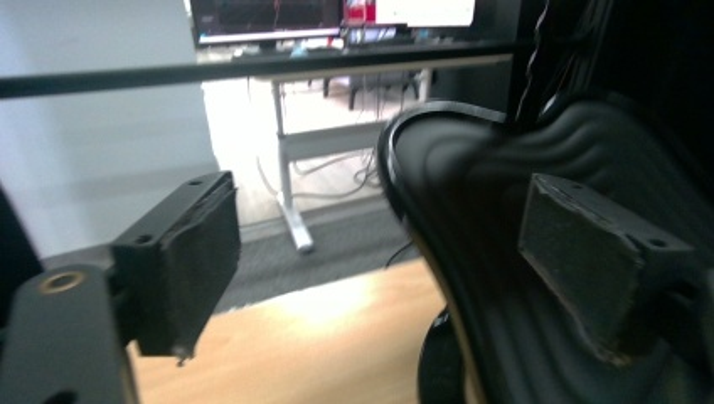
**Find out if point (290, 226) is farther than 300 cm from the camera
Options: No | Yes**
No

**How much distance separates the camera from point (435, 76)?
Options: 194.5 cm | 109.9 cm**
194.5 cm

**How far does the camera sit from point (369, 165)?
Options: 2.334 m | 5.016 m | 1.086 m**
2.334 m

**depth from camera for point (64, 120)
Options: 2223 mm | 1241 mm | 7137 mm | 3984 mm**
1241 mm

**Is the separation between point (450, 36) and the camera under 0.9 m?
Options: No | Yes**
No

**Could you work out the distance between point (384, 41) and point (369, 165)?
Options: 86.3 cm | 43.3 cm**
86.3 cm

